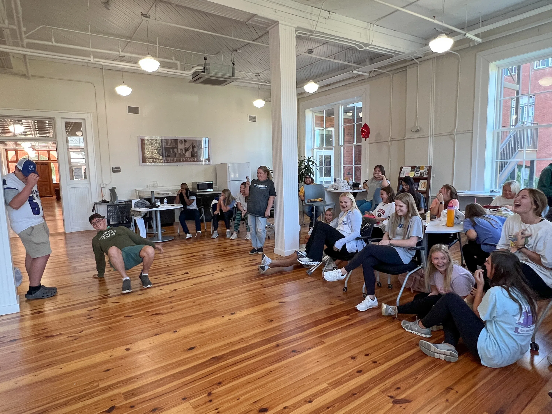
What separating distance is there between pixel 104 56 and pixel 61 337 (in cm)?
660

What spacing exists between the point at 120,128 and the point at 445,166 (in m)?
7.43

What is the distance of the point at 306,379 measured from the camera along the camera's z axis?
2.23 meters

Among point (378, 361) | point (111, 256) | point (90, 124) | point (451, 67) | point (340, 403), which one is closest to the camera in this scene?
point (340, 403)

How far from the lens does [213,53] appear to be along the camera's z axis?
24.2ft

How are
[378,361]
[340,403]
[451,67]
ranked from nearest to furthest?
[340,403] < [378,361] < [451,67]

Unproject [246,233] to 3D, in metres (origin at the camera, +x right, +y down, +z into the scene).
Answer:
(-0.63, 0.56, 7.23)

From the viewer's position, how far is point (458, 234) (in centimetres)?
397

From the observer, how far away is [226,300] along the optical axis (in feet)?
11.9

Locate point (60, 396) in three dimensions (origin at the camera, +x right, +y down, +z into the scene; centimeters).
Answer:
(-137, 120, 214)

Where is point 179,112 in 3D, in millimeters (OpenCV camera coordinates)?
(-2565, -2506, 8977)

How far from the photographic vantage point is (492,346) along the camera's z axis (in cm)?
219

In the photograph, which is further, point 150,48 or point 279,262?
point 150,48

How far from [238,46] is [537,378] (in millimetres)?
6970

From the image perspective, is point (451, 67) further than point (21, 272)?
Yes

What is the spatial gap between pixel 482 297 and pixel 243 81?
26.9 feet

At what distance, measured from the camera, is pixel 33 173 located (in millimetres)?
3539

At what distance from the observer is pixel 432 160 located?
6.95m

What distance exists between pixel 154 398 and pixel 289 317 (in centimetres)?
139

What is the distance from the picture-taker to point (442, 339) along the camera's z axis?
8.86 ft

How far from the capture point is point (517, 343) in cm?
217

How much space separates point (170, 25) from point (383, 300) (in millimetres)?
5347
